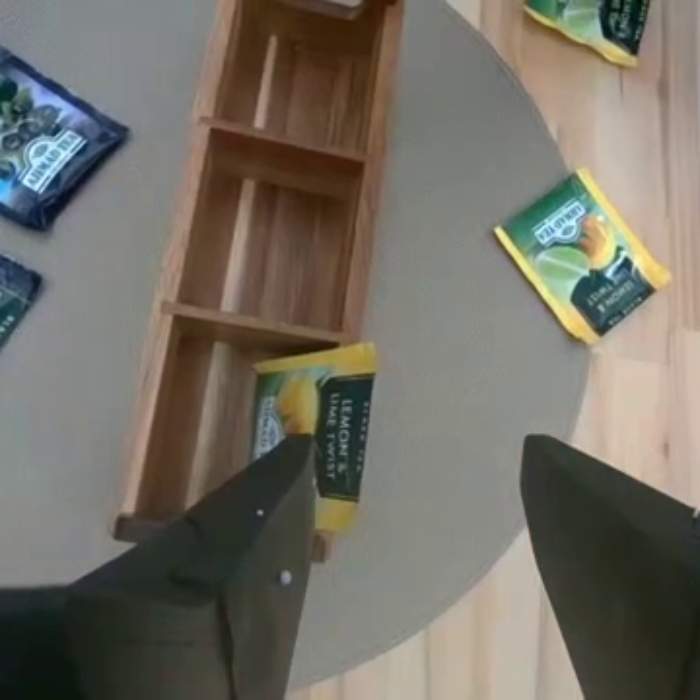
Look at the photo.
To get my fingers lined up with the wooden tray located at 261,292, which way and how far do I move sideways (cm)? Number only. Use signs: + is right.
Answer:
-5.9
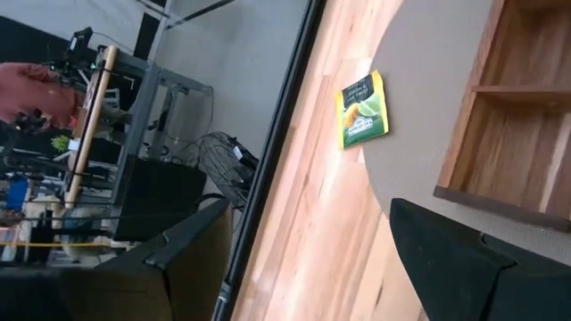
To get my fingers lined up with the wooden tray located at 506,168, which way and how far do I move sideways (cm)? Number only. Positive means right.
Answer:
15.3
